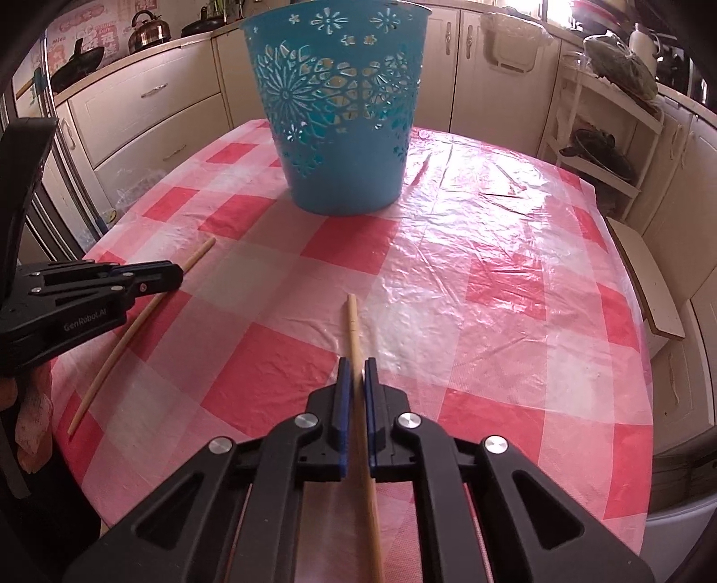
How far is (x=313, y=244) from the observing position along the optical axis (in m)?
0.186

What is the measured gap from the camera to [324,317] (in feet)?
0.493

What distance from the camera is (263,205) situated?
219 millimetres

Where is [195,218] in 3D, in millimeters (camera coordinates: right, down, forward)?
(-151, -75, 215)

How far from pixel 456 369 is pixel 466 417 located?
25 millimetres

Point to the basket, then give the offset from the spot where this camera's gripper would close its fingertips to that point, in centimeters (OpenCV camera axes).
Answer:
(340, 117), offset (-1.2, -14.4, 0.6)

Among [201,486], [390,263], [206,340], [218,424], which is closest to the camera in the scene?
[201,486]

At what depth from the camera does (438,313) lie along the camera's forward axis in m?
0.149

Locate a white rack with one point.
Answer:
(595,167)

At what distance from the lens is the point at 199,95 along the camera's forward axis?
87.2 centimetres

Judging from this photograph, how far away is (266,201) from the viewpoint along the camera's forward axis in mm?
222

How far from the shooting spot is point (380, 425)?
0.080 metres

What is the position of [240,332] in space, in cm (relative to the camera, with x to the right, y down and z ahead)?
(-6.7, 1.8, 14.5)

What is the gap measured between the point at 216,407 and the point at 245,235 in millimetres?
131

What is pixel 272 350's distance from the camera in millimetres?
138

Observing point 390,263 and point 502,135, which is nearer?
point 390,263

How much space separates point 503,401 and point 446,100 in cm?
108.1

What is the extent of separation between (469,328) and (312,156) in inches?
5.70

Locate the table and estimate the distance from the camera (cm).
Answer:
(516,278), 16.1 cm

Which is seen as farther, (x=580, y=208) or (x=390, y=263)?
(x=580, y=208)
